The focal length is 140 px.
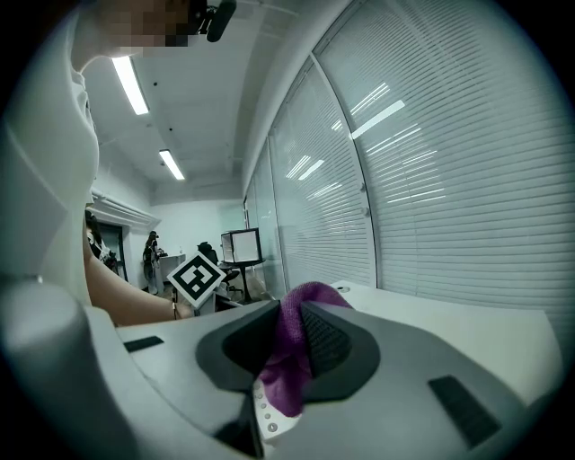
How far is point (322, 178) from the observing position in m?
0.756

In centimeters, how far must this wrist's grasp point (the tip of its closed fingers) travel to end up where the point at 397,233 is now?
51.6

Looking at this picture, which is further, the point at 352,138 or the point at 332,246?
the point at 332,246

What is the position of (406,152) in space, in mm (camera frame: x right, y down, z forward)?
(403, -282, 339)

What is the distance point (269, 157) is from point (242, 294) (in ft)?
8.007

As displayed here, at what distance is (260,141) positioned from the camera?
179.9 cm

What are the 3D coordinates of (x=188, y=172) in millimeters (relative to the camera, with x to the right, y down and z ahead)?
(-3142, -1892, 3428)

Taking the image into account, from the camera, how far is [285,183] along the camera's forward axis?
1.239 metres

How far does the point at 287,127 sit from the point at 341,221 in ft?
3.547

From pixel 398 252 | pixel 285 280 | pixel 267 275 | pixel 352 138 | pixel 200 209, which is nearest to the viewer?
pixel 398 252

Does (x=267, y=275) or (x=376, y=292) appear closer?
(x=376, y=292)

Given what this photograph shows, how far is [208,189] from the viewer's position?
389.9 cm

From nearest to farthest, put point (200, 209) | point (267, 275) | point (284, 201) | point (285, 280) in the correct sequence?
point (284, 201)
point (285, 280)
point (267, 275)
point (200, 209)

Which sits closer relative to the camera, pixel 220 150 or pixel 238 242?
pixel 238 242

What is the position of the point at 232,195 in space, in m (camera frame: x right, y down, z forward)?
(-1.896, -1.273, 4.201)

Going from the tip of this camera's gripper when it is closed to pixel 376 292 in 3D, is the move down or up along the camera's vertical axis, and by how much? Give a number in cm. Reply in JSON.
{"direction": "down", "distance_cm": 17.7}

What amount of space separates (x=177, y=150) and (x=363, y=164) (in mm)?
3971

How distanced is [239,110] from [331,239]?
9.461 ft

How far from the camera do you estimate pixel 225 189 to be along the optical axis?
4.132 metres

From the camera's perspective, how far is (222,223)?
13.101 feet

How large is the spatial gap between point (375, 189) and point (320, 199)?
1.200 feet

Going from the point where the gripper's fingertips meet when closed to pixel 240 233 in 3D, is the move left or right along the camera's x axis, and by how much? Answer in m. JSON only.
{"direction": "left", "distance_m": 0.650}

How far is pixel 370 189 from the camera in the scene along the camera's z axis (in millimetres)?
500

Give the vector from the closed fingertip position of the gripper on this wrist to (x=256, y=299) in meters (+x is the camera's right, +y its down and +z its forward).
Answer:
(-0.573, 1.097, 2.100)

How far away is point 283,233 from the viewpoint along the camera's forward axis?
4.599 ft

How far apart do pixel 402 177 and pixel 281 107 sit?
4.702 feet

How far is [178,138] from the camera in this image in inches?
82.93
